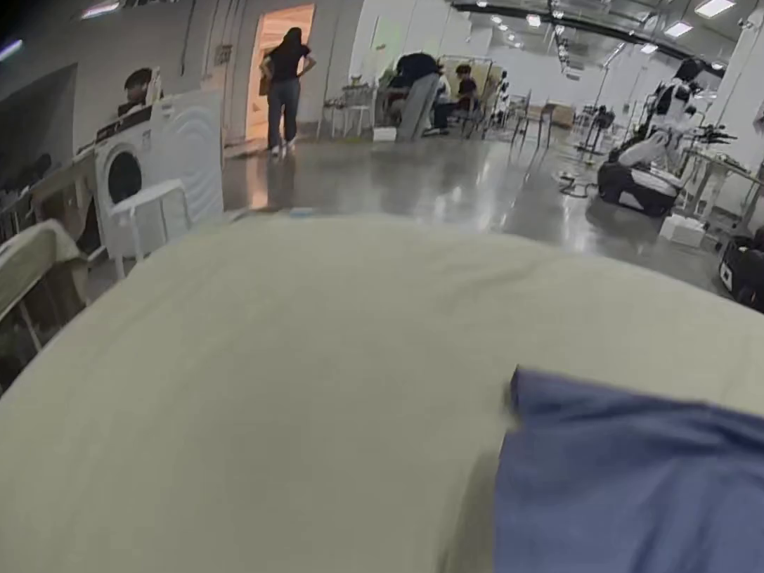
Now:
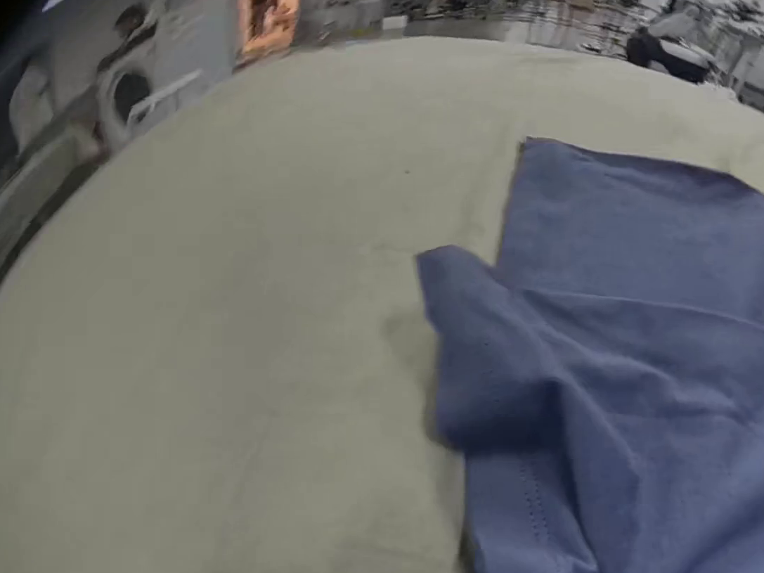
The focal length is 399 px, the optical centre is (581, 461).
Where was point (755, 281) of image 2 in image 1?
out of view
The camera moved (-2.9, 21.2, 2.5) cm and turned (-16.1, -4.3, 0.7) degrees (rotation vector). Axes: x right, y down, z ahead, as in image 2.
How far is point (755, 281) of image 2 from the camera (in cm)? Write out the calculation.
In image 1: out of view, so can't triangulate
Depth ≈ 20.7 cm
